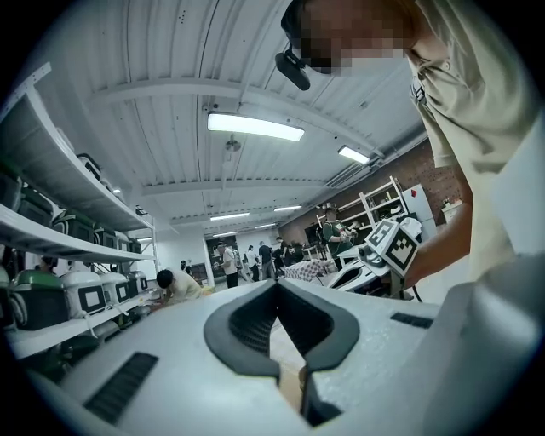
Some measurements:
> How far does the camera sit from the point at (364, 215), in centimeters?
It's 370.0 cm away.
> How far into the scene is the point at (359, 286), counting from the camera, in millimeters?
About 174 mm from the camera.
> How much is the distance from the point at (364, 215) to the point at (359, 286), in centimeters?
It's about 454.4 cm.
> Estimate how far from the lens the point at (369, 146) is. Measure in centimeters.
Looks like 230.4 cm.
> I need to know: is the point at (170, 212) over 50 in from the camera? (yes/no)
yes
